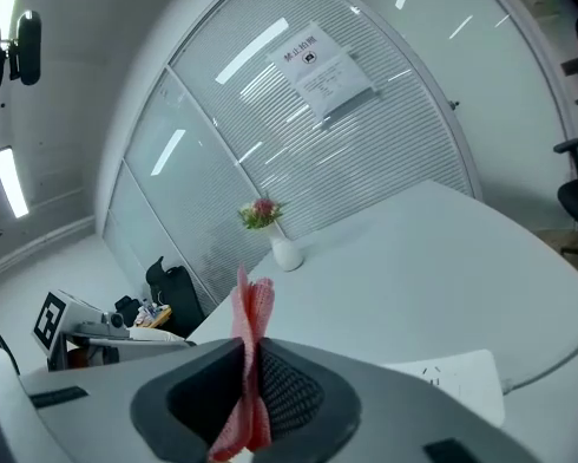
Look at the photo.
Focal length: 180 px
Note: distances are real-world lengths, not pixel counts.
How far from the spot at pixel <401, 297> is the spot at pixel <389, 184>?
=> Approx. 773 mm.
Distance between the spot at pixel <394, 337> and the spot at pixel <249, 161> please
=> Approx. 1138 mm.
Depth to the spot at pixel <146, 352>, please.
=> Approx. 103 mm.
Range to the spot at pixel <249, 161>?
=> Approx. 1104 mm.
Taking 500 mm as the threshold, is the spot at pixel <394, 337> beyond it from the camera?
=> No.
